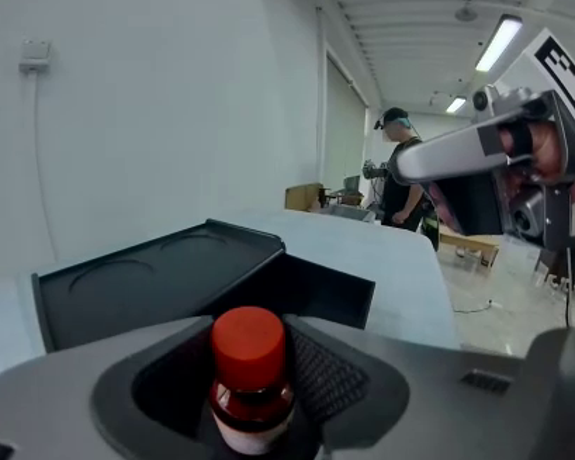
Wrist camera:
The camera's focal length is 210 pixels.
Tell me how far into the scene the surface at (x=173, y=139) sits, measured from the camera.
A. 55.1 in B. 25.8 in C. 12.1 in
B.
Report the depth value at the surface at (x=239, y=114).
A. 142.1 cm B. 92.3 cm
B.
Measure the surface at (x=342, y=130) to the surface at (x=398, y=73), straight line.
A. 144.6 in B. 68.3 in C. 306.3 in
B.
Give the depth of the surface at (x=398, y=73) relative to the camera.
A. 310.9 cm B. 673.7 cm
A.
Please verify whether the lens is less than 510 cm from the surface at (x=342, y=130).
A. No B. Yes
B.
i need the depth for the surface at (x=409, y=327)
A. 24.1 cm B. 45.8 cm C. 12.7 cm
A.
